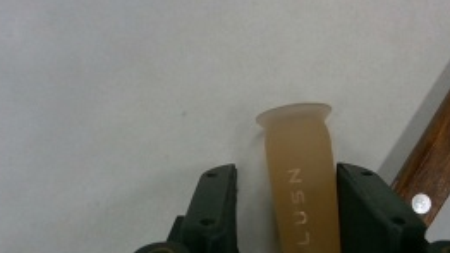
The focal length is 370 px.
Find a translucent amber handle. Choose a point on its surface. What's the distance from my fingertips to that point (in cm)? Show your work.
Where the fingertips would meet: pixel (287, 193), depth ≈ 11.4 cm
Translucent amber handle: pixel (299, 157), depth ≈ 9.7 cm
Forward = object depth - fingertip depth = 9.7 - 11.4 = -1.7 cm
Right of the fingertips ≈ 0.2 cm
Down from the fingertips ≈ -1.0 cm
Straight-line distance = √(forward² + right² + down²) = √((-1.7)² + 0.2² + (-1.0)²) = 2.0 cm
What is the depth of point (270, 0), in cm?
11.6
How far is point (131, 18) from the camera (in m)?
0.11
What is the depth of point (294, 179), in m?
0.10
